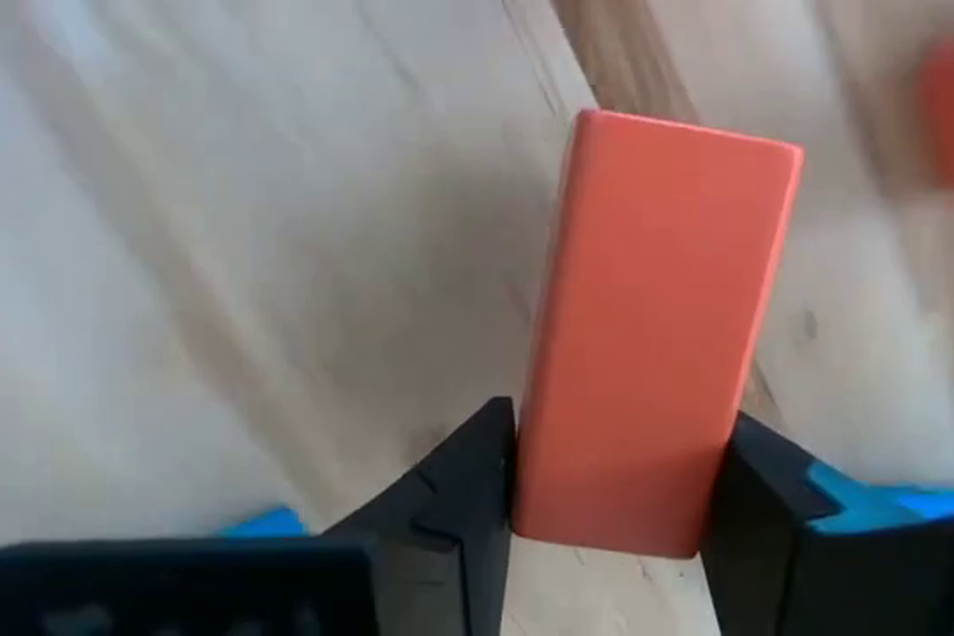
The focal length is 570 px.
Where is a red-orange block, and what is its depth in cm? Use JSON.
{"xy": [677, 193], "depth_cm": 7.2}
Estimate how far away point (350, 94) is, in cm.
11.6
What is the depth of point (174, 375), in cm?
12.8
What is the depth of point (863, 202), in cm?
12.1
